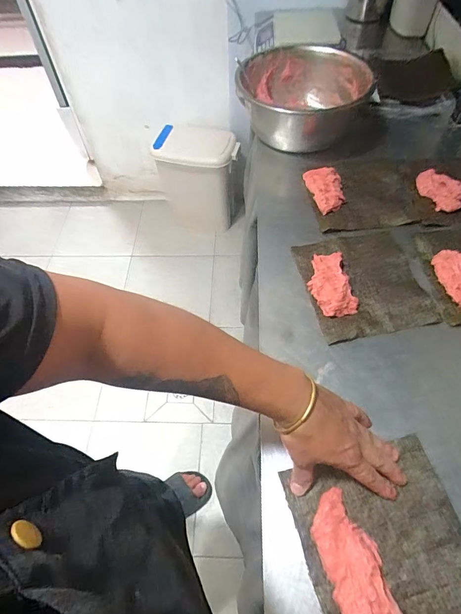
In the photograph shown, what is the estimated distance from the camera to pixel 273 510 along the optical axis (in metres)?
0.44

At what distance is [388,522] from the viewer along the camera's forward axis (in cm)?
42.7

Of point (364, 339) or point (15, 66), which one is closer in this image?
point (364, 339)

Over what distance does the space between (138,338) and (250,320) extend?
48.1cm

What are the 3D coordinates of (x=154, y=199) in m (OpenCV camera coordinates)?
(-0.395, -0.557, 1.922)

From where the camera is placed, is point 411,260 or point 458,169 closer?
point 411,260

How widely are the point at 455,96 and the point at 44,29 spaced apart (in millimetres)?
1439

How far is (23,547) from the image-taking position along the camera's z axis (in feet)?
0.55

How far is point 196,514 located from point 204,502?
0.130ft

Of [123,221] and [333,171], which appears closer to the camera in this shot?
[333,171]

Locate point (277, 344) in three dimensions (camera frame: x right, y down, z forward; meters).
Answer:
(0.072, 0.057, 0.566)

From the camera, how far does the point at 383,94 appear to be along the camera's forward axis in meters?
0.89

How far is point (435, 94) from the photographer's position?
0.86 m

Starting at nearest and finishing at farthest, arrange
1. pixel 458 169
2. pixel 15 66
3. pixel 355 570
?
pixel 355 570 < pixel 458 169 < pixel 15 66

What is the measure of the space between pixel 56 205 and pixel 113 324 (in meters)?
1.86

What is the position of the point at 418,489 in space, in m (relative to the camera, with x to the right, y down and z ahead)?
(0.225, 0.218, 0.443)

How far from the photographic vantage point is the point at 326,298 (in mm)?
581

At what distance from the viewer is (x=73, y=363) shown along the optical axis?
11.29 inches

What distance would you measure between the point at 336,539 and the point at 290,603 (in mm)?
80

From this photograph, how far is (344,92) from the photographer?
0.87m

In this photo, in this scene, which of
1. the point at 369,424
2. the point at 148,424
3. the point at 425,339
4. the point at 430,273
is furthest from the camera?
the point at 148,424

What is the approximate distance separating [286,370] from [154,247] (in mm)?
1478

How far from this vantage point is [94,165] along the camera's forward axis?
1854mm
